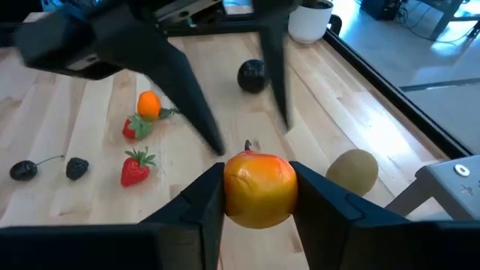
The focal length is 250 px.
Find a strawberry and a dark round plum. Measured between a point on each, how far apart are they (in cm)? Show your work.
Strawberry: at (136, 169), depth ≈ 28.8 cm
Dark round plum: at (252, 79), depth ≈ 41.9 cm
Offset in the image plane ≈ 19.8 cm
Depth offset = 41.9 − 28.8 = 13.1 cm
Straight-line distance = √(offset in the image plane² + depth offset²) = √(19.8² + 13.1²) = 23.7 cm
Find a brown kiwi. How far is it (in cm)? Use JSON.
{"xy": [352, 172], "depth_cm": 28.0}
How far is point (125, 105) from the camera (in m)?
0.401
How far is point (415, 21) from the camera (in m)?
2.859
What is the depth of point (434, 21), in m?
2.668
